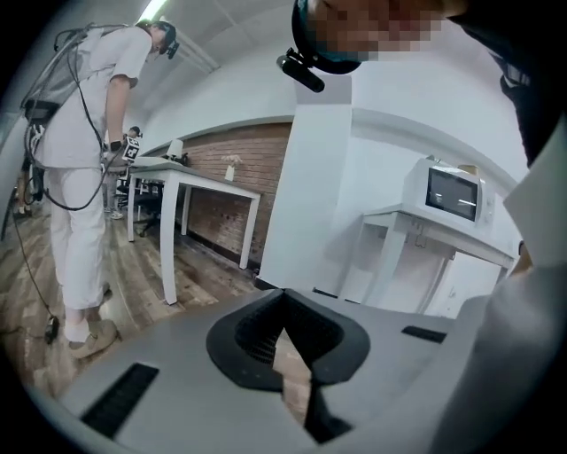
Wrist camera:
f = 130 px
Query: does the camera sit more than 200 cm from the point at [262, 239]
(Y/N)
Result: N
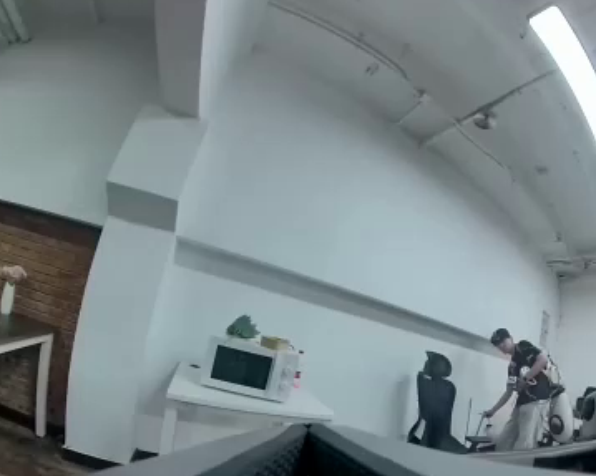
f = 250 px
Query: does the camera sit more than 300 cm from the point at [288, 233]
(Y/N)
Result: N
